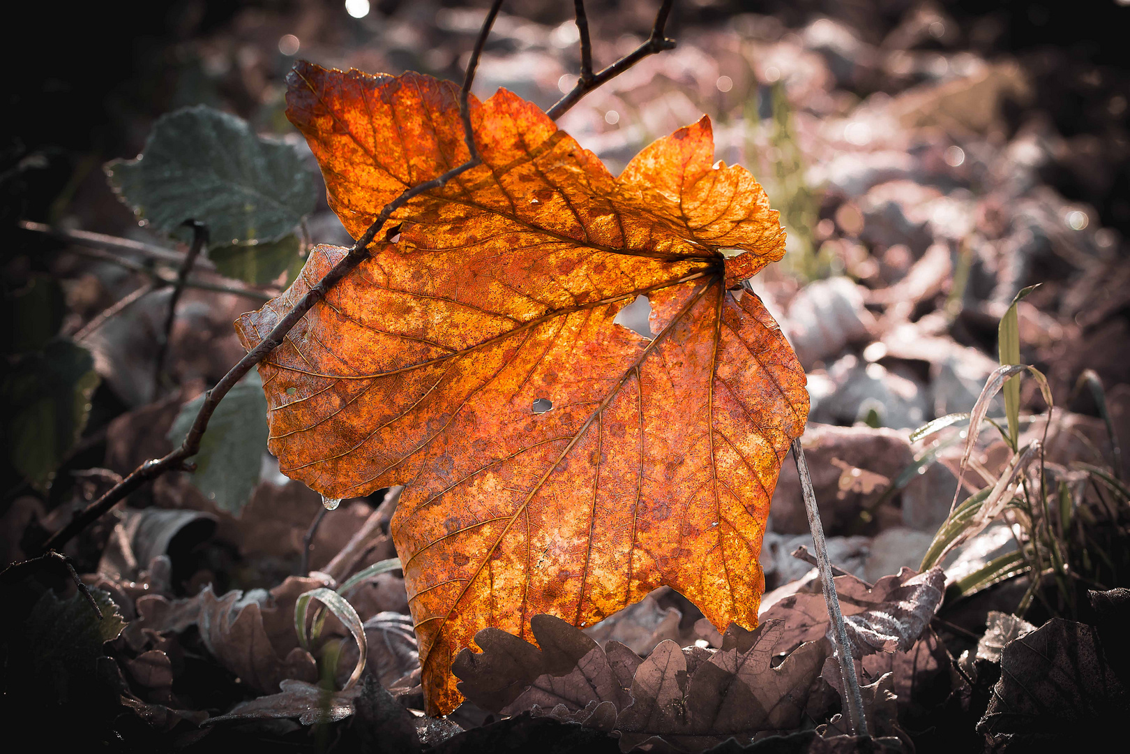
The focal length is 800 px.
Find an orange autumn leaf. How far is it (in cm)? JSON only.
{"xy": [531, 339], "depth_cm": 16.9}
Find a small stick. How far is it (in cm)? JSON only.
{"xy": [831, 598], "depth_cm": 16.4}
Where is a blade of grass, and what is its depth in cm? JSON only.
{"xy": [1011, 357], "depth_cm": 20.6}
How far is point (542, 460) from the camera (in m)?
0.169
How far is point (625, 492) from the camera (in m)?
0.169
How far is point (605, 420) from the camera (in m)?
0.170
